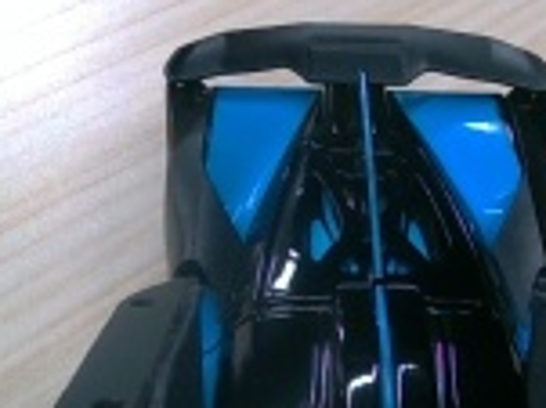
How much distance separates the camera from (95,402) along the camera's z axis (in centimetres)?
7.1

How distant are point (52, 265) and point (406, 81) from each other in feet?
0.247

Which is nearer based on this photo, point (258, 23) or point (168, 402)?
point (168, 402)

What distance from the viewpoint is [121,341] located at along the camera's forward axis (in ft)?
0.269

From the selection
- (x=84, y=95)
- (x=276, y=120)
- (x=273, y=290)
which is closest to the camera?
(x=273, y=290)

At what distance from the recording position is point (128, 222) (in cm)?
16.0

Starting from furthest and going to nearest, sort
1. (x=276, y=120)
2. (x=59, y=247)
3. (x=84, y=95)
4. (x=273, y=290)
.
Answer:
(x=84, y=95)
(x=59, y=247)
(x=276, y=120)
(x=273, y=290)

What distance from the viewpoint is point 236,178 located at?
0.117m

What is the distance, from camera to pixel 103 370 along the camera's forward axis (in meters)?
0.077

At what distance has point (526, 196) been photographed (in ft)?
0.382

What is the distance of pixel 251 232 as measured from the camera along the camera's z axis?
0.108 m

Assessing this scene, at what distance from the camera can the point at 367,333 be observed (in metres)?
0.090

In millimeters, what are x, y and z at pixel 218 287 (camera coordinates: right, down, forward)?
(-7, 11, 102)

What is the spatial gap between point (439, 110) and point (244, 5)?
0.093 m

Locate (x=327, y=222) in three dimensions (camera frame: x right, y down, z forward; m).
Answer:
(0.007, 0.003, 0.104)

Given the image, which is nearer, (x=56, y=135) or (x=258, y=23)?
(x=56, y=135)

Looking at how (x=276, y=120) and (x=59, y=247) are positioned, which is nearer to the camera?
(x=276, y=120)

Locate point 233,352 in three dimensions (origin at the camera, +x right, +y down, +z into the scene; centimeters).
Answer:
(-0.5, 1.8, 9.4)

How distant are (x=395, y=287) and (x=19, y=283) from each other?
84mm

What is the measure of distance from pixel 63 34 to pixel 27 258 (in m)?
0.067

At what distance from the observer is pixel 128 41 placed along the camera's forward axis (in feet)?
0.645

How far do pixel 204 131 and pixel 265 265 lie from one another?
31 millimetres
